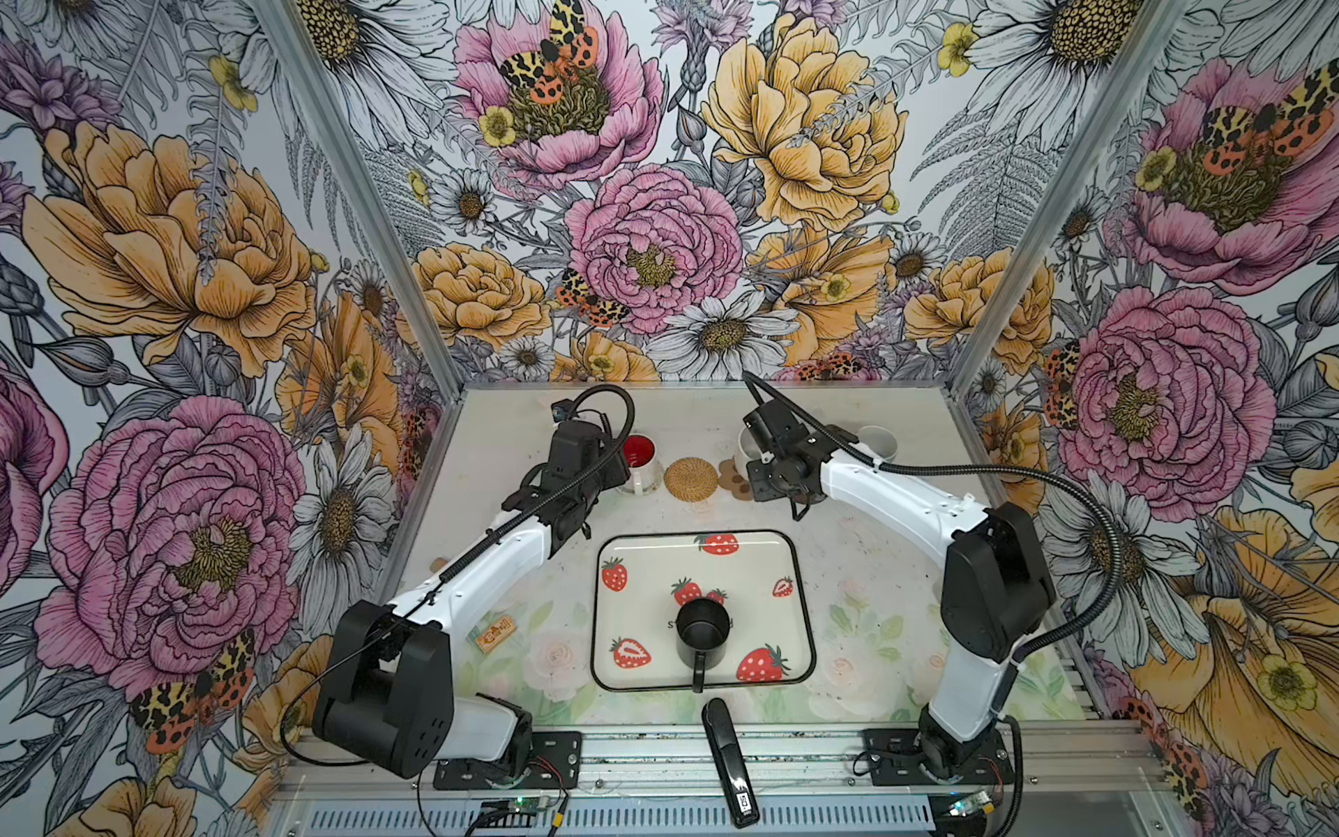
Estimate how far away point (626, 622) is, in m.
0.871
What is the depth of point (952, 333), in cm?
119.3
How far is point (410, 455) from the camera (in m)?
1.100
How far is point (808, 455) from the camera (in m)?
0.646
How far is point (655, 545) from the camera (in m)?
0.970
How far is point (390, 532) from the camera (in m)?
1.025
